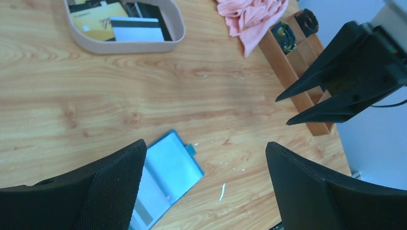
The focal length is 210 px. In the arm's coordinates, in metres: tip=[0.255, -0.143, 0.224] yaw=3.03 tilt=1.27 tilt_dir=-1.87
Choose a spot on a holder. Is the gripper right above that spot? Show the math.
Holder: at (168, 173)
Spot straight below the gripper: (132, 167)
Gap right in the picture ~ 0.057 m
Gap up in the picture ~ -0.006 m
Picture right, in the arm's axes = (cos(yaw), sin(yaw)) = (cos(3.03), sin(3.03)) = (-0.994, 0.111)
Picture up, in the arm's axes = (-sin(yaw), cos(yaw)) = (-0.111, -0.994)
Move = gap right * picture right + gap up * picture up = 0.057 * (-0.994, 0.111) + (-0.006) * (-0.111, -0.994) = (-0.056, 0.012) m
Target = tip + move = (0.255, -0.143) + (-0.056, 0.012) = (0.199, -0.131) m
Length of the move = sqrt((-0.056)**2 + 0.012**2) = 0.057 m
Lined up (within 0.02 m)? 0.057 >= 0.02, so no
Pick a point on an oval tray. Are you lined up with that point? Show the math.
Oval tray: at (125, 47)
Spot straight below the gripper: (132, 167)
Gap right in the picture ~ -0.046 m
Gap up in the picture ~ 0.184 m
Picture right, in the arm's axes = (cos(yaw), sin(yaw)) = (cos(3.03), sin(3.03)) = (-0.994, 0.111)
Picture up, in the arm's axes = (-sin(yaw), cos(yaw)) = (-0.111, -0.994)
Move = gap right * picture right + gap up * picture up = -0.046 * (-0.994, 0.111) + 0.184 * (-0.111, -0.994) = (0.025, -0.188) m
Target = tip + move = (0.255, -0.143) + (0.025, -0.188) = (0.280, -0.331) m
Length of the move = sqrt(0.025**2 + (-0.188)**2) = 0.190 m
Lined up (within 0.02 m)? 0.190 >= 0.02, so no
